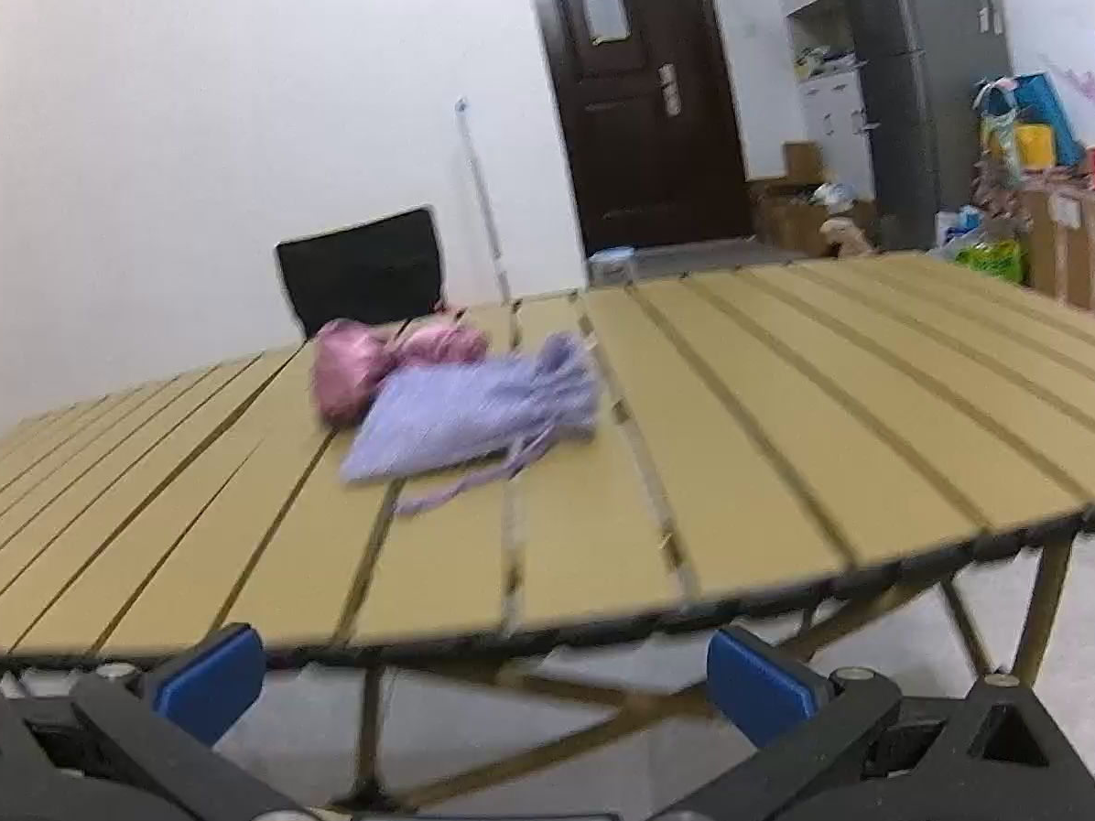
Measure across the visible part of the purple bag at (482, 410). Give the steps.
Real size ≈ 13.6 cm
Edge pixels: (342, 467), (590, 367)
Size in the image = √((590 - 342)² + (467 - 367)²) = 267 px
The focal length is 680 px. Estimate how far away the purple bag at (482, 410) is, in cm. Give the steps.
Depth = focal length · real size / size in the image = 680 · 13.6 / 267 = 34.6 cm
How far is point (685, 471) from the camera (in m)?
0.289
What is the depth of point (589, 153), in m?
3.666
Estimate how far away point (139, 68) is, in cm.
157.2
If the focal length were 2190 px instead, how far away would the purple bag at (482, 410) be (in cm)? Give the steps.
Depth = focal length · real size / size in the image = 2190 · 13.6 / 267 = 111.6 cm
